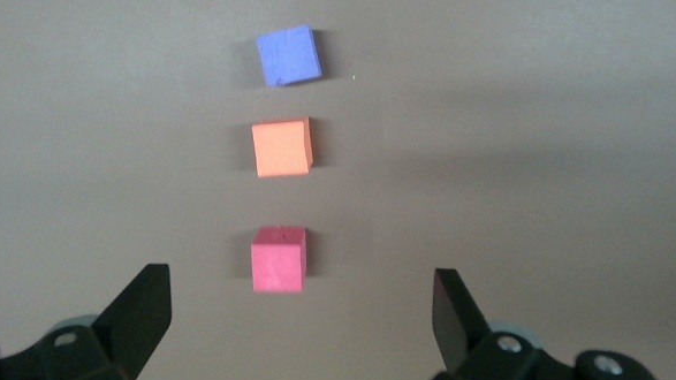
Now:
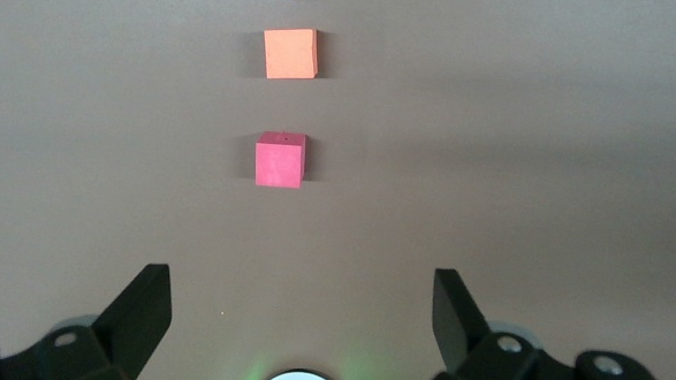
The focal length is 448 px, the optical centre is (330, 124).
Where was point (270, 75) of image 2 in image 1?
[261, 172]
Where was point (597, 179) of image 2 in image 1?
[628, 254]
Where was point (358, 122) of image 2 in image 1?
[361, 211]
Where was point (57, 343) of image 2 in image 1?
on the gripper
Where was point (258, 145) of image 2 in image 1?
[254, 247]
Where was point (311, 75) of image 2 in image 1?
[305, 168]
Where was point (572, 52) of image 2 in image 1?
[584, 120]
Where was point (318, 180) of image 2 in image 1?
[322, 275]
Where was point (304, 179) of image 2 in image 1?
[307, 276]
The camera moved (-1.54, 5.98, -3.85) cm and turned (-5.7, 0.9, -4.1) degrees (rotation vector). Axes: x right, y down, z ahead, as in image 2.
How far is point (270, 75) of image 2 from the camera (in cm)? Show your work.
Match in image 1: (261, 172)
Lens distortion: small
With the camera's turn undone = (261, 172) rotated by (5.7, -0.9, 4.1) degrees = (252, 122)
Disparity in y = 122 - 75 = 47 px
Pixels from centre = 122 - 124 = -2 px
Depth = (focal length · move down - pixels from centre · move ahead) / disparity = (448 · 5.98 - (-2) · (-3.85)) / 47 = (2679.04 - 7.7) / 47 = 2671.34 / 47 = 56.8 cm
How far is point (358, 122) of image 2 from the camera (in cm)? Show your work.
Match in image 1: (361, 211)
Lens distortion: small
With the camera's turn undone = (361, 211) rotated by (5.7, -0.9, 4.1) degrees = (349, 167)
Disparity in y = 167 - 122 = 45 px
Pixels from centre = 167 - 124 = 43 px
Depth = (focal length · move down - pixels from centre · move ahead) / disparity = (448 · 5.98 - 43 · (-3.85)) / 45 = (2679.04 - (-165.55)) / 45 = 2844.59 / 45 = 63.2 cm
